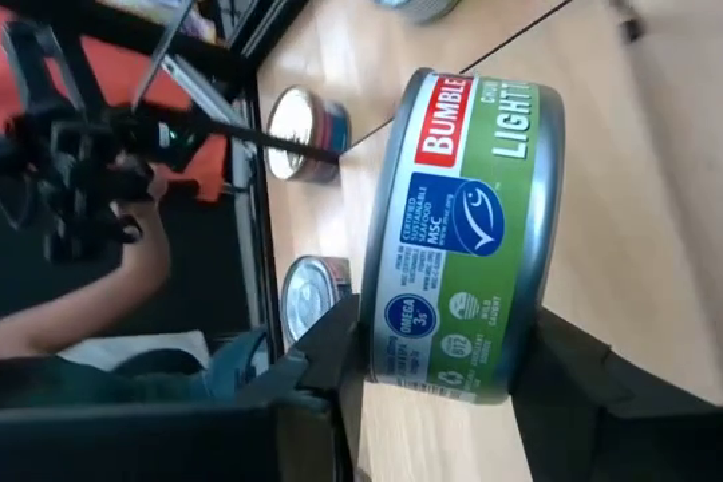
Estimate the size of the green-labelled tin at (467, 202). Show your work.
Actual size ≈ 6.9 cm
Edges: (434, 392), (489, 78)
Size in the image = √((489 - 434)² + (392 - 78)²) = 319 px
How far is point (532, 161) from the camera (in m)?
0.082
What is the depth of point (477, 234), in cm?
8.1
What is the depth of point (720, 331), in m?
0.188
